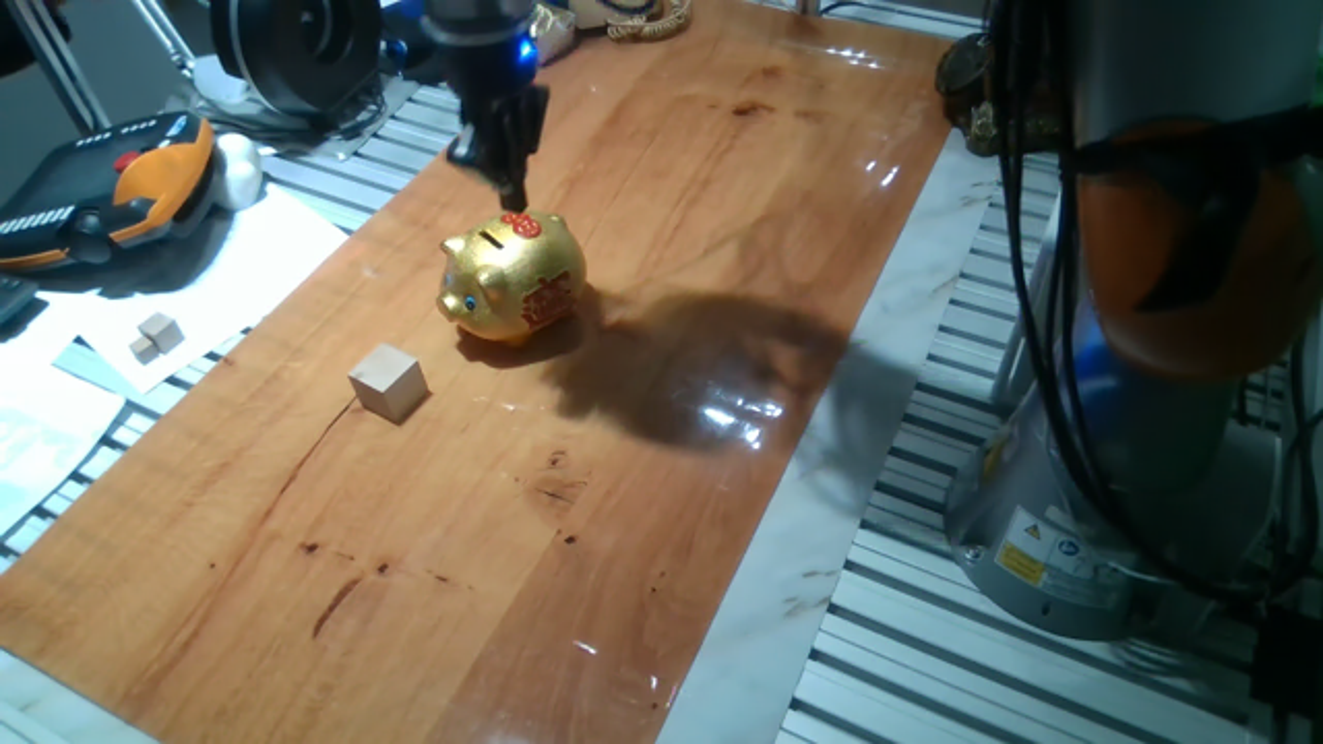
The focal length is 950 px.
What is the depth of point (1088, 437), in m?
0.664
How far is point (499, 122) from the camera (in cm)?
77.0
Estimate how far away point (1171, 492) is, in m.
0.652
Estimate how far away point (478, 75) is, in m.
0.724
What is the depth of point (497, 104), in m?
0.762
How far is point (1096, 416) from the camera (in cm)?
66.4
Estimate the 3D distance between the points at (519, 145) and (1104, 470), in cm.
52.5
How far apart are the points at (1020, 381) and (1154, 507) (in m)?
0.129
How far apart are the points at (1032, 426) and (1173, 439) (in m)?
0.092
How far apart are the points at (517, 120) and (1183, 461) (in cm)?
56.7
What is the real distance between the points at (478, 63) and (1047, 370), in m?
0.481
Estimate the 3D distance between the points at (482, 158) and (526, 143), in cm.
6.5
